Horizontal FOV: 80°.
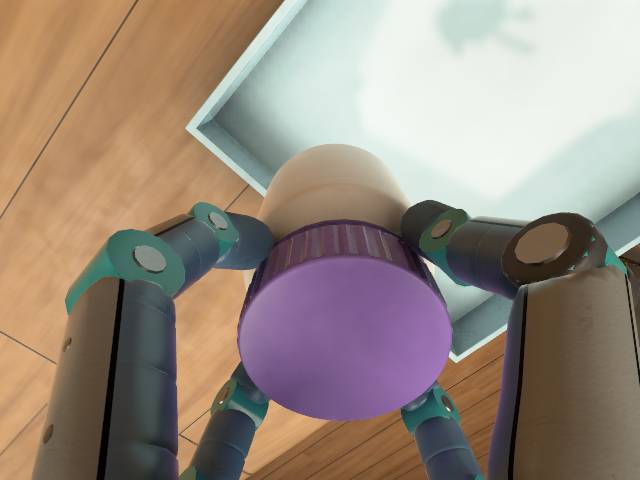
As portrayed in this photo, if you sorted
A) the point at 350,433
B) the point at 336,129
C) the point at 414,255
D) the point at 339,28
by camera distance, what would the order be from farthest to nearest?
the point at 350,433 → the point at 336,129 → the point at 339,28 → the point at 414,255

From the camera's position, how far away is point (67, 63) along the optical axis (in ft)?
0.924

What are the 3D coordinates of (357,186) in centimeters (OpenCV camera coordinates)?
(1.2, -1.7, 11.9)

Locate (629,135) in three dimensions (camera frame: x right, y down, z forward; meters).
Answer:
(0.238, -0.080, 0.292)

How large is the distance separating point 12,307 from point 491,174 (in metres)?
0.471

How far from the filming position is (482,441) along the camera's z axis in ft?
5.187

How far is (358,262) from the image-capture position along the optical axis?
9.0 centimetres

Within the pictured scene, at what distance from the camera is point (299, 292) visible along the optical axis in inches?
3.68

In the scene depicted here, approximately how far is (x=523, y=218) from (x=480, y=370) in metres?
1.266

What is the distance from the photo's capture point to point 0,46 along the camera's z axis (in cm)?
27.8

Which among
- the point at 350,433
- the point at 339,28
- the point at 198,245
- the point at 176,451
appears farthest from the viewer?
the point at 350,433

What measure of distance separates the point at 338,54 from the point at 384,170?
15.6 centimetres

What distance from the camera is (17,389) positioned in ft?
1.425

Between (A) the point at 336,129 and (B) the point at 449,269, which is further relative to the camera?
(A) the point at 336,129

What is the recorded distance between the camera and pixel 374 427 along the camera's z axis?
155.5cm

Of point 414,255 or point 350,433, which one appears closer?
point 414,255

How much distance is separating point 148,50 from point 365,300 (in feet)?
0.901

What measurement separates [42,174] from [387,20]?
0.991 ft

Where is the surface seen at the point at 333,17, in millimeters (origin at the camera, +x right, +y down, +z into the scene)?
(9, -153, 260)

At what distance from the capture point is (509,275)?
0.063 m

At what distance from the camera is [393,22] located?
0.856ft

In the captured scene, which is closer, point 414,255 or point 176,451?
point 176,451

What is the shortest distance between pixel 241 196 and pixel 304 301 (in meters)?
0.245
